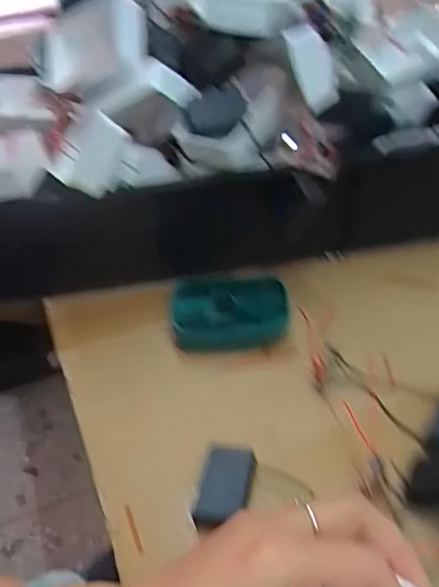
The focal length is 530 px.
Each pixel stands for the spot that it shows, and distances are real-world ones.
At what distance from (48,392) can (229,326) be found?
1.041 metres

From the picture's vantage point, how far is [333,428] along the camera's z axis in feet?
1.168

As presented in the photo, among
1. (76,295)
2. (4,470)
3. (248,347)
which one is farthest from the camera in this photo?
(4,470)

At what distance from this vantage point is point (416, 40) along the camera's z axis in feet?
1.575

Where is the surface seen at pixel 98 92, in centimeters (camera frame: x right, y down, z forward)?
(-10.0, -16.7, 45.0)

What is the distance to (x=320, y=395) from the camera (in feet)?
1.239

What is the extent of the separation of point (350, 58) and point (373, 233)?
0.515 feet

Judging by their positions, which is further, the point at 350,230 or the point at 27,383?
the point at 27,383

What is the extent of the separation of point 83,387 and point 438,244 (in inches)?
13.54

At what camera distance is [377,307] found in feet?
1.466

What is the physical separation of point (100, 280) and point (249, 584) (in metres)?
0.329

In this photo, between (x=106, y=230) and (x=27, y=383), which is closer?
(x=106, y=230)

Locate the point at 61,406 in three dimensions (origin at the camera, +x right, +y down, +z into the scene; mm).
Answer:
(-392, 279, 1306)

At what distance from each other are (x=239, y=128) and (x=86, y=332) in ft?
0.647

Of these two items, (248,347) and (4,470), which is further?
(4,470)

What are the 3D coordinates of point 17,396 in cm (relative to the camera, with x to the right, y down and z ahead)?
(-51.8, 26.4, 135.5)

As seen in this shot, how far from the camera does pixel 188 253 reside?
0.471 metres

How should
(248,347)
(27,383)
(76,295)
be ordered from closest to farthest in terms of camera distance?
(248,347), (76,295), (27,383)

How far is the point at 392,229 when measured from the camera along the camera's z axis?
1.634 feet

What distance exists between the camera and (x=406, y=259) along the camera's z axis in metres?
0.492

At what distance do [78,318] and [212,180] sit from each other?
0.160 metres

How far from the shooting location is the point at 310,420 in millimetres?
364

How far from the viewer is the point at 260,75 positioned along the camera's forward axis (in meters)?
0.414
